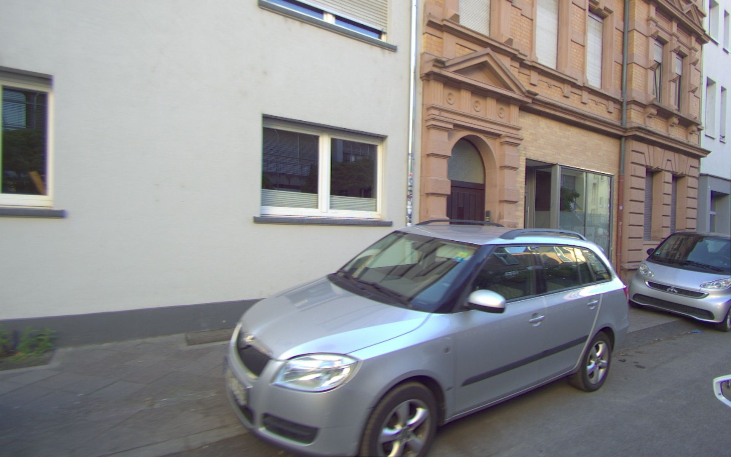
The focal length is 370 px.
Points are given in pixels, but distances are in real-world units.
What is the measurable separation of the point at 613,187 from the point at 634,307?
4.72 metres

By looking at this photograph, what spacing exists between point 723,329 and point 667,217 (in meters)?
8.43

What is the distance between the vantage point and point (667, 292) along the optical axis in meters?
6.61

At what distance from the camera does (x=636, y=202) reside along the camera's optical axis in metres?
10.8

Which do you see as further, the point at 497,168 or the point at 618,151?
the point at 618,151

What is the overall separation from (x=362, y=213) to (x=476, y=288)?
8.30 feet

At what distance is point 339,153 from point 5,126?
631 cm

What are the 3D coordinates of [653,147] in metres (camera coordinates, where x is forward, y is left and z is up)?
(11.09, -8.42, 2.38)

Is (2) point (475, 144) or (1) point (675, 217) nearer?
(2) point (475, 144)

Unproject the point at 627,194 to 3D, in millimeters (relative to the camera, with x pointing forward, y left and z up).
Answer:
(10433, -7211, 977)

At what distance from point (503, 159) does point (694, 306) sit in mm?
4011

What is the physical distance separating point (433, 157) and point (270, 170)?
6.40m

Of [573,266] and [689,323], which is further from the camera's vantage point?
[689,323]

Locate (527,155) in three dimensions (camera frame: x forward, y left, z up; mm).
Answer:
(8482, -3602, 1641)

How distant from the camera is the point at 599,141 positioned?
1011cm

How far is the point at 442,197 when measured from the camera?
691cm

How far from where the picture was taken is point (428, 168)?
6.74 m

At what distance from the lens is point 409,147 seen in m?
6.38

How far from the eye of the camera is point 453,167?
8.75m

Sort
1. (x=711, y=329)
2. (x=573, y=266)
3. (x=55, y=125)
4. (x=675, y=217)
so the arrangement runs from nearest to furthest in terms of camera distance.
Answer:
(x=573, y=266), (x=55, y=125), (x=711, y=329), (x=675, y=217)

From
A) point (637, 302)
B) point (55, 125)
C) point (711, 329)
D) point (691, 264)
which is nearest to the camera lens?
point (55, 125)

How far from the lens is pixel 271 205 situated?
5.57 m

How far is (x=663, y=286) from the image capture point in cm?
669
